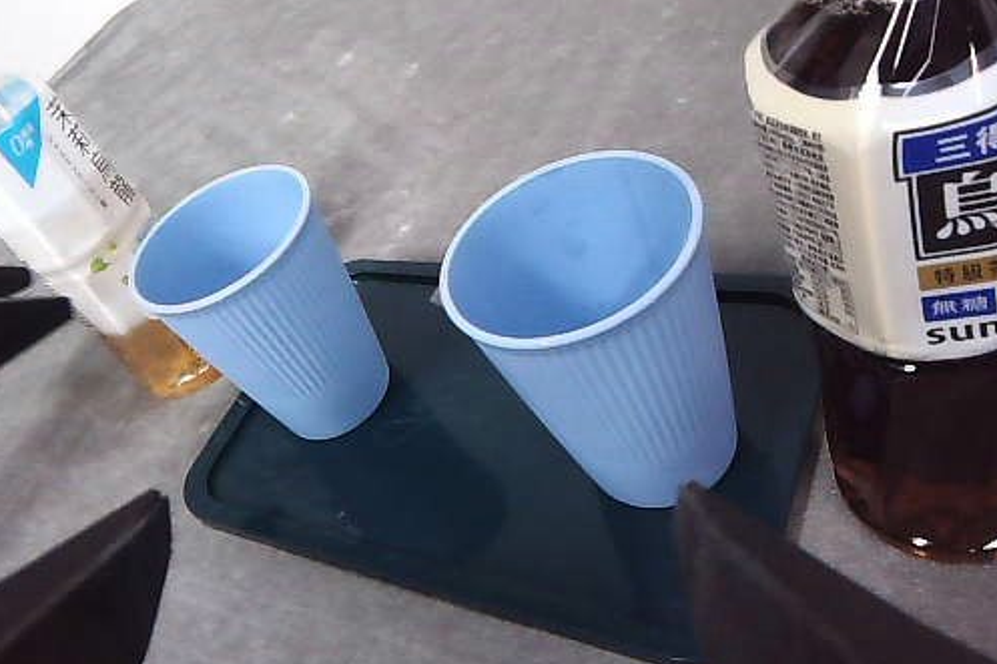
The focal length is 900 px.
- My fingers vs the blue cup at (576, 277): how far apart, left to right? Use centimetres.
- I'd say 5.5 cm to the right.
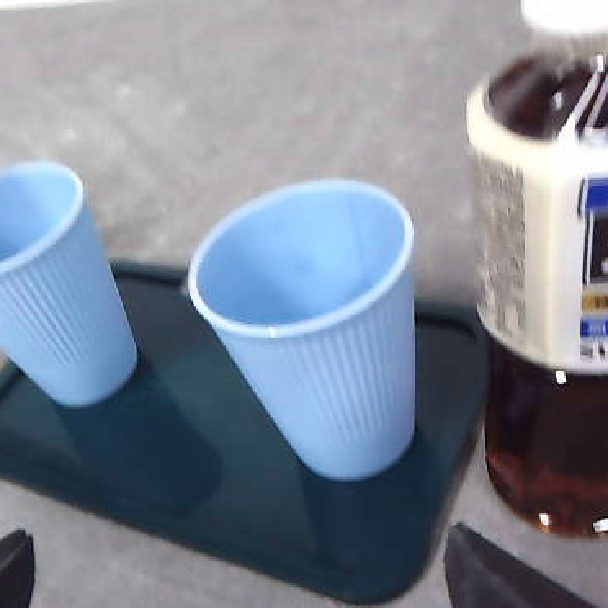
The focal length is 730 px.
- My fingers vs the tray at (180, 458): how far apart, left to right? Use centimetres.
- I'd say 2.8 cm to the left.
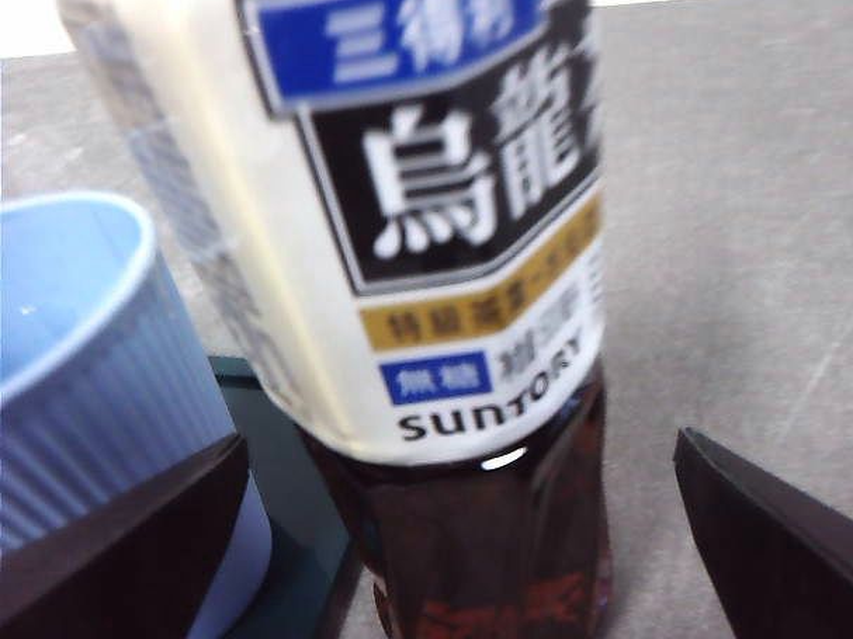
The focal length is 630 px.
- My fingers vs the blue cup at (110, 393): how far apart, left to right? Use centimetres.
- I'd say 6.7 cm to the left.
